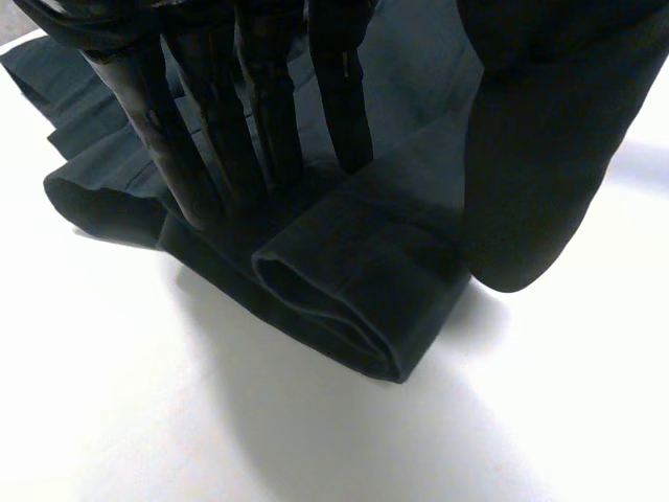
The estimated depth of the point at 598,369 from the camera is twenty centimetres.
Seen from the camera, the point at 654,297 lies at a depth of twenty-two centimetres.
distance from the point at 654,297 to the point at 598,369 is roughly six centimetres
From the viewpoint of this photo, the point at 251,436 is nineteen centimetres away.
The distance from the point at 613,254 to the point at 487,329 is nine centimetres.
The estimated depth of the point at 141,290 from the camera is twenty-four centimetres.
